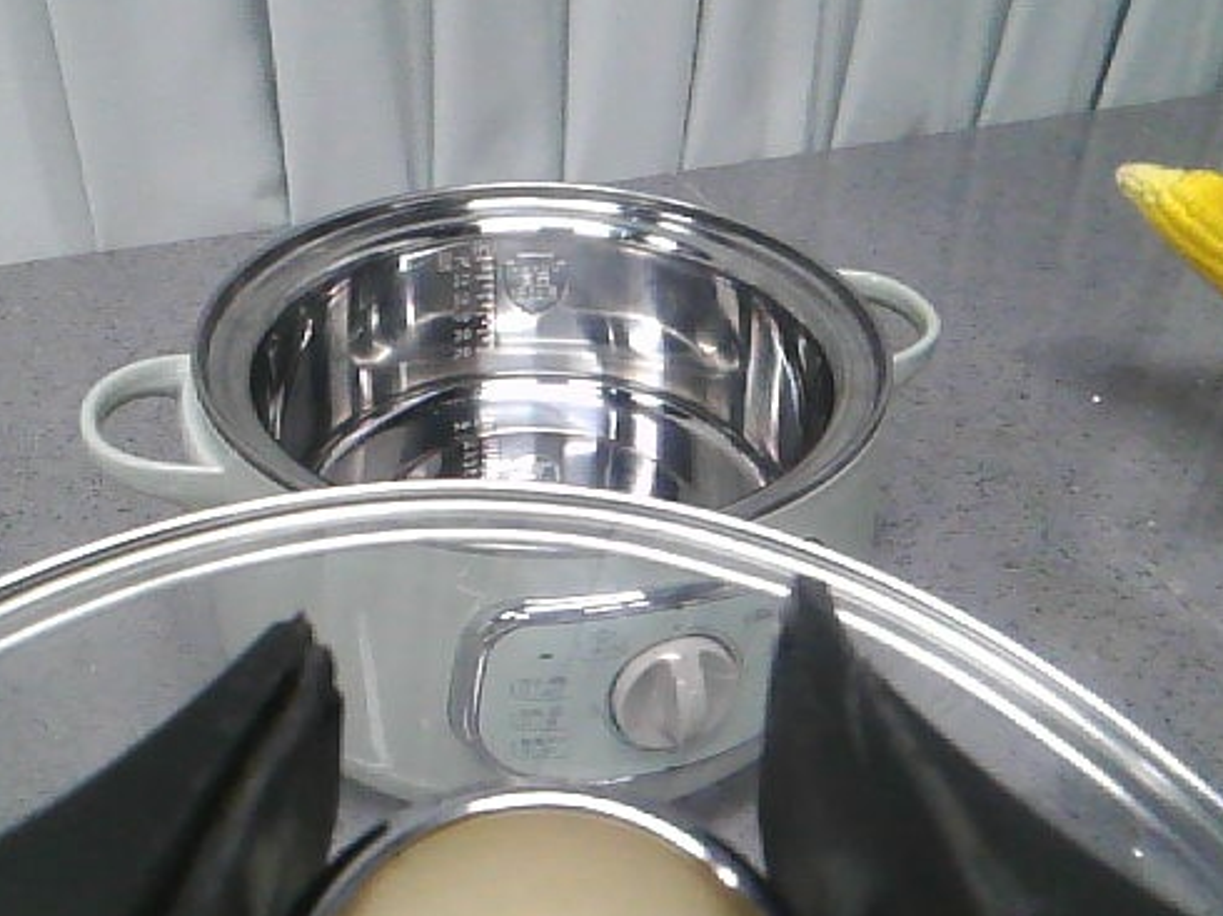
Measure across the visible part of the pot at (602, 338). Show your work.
Physical span ≈ 23.0 cm
Edge pixels: (198, 334), (898, 381)
Span in the image = sqrt((898 - 198)^2 + (381 - 334)^2) = 702 px
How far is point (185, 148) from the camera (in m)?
0.721
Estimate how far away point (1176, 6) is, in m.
0.983
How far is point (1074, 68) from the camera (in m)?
0.978
